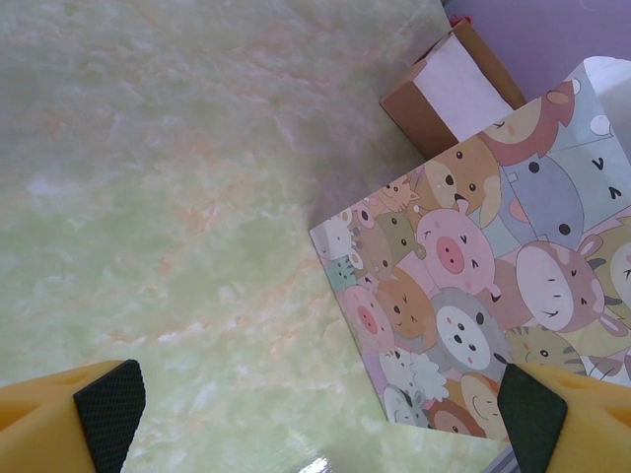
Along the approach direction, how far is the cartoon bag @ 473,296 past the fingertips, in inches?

5.5

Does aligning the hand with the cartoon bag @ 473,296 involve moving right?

yes

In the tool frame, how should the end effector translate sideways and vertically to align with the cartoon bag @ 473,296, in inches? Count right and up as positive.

(4.0, -3.5)

